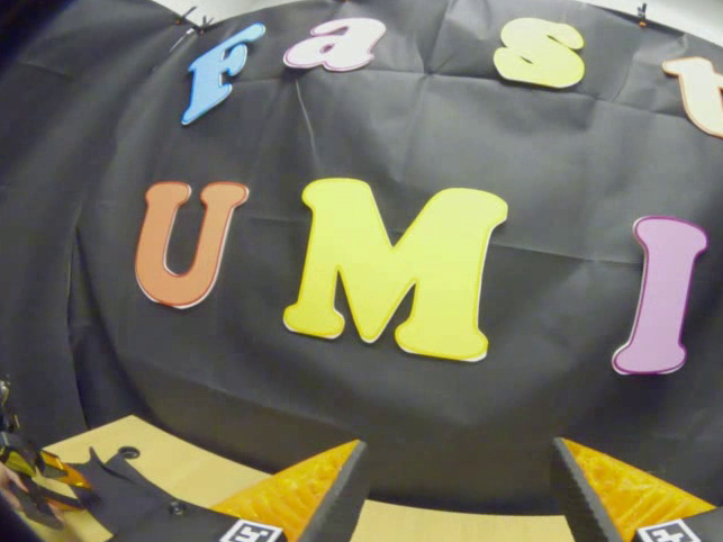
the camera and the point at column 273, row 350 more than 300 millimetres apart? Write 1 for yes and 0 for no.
1
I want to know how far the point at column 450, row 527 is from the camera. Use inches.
about 24.3 inches
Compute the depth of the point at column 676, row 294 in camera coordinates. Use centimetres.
about 54.2 centimetres
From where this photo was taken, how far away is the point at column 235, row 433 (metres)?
about 0.817 metres
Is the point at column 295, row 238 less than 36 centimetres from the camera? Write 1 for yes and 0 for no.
0
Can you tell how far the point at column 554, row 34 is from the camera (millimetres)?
about 732 millimetres
